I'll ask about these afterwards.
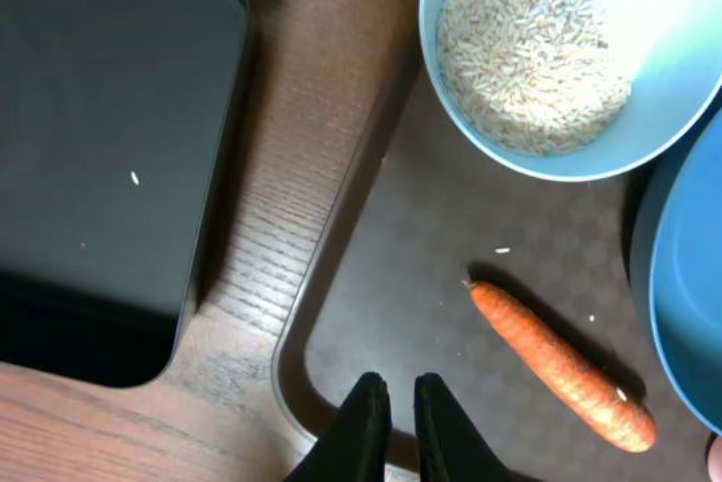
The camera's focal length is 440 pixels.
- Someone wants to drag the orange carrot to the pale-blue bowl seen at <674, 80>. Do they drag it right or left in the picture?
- Right.
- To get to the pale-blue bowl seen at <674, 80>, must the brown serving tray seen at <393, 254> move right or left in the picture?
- Right.
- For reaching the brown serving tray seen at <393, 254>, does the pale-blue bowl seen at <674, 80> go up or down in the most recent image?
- Down.
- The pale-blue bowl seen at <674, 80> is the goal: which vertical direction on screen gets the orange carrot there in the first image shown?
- Up.
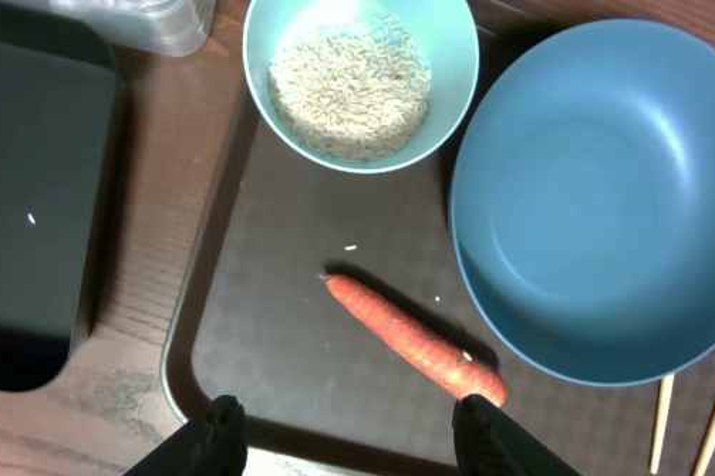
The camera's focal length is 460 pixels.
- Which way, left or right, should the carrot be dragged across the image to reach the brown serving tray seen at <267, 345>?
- Left.
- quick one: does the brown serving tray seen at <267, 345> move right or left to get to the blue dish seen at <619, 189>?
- Right.
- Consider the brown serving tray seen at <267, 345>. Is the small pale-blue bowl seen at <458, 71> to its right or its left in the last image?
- Right.
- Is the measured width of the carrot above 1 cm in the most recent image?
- Yep.
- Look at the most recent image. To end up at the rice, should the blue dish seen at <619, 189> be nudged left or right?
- Left.
